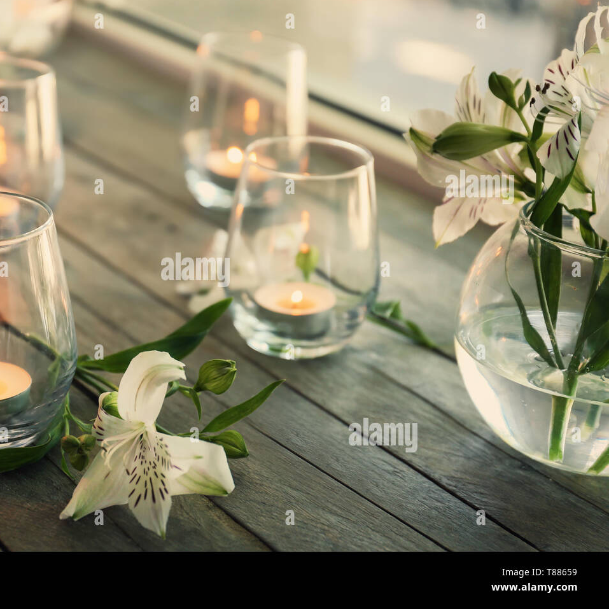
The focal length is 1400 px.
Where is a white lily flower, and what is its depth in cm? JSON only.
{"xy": [146, 452], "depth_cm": 53.6}
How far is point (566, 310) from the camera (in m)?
0.563
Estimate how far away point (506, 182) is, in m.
0.573
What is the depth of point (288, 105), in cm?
82.9
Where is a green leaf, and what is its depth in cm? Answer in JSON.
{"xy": [168, 343], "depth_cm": 62.9}
